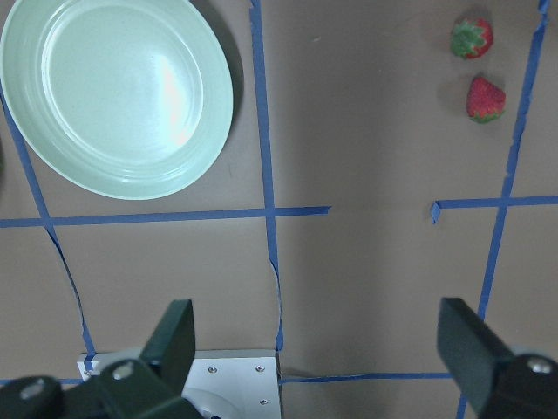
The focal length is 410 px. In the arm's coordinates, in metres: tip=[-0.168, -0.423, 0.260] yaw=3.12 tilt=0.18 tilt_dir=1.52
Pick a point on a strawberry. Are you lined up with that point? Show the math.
Strawberry: at (472, 35)
Where the gripper would land: (304, 149)
Gap right in the picture ≈ 0.131 m
Gap up in the picture ≈ 0.098 m
Picture right, in the arm's axes = (cos(yaw), sin(yaw)) = (cos(3.12), sin(3.12)) = (-1.000, 0.022)
Picture up, in the arm's axes = (-sin(yaw), cos(yaw)) = (-0.022, -1.000)
Move = gap right × picture right + gap up × picture up = 0.131 × (-1.000, 0.022) + 0.098 × (-0.022, -1.000) = (-0.133, -0.095) m
New position = tip + move = (-0.168, -0.423) + (-0.133, -0.095) = (-0.301, -0.518) m
Distance to move = √((-0.133)² + (-0.095)²) = 0.163 m
Lined up (within 0.02 m)? 0.163 ≥ 0.02, so no
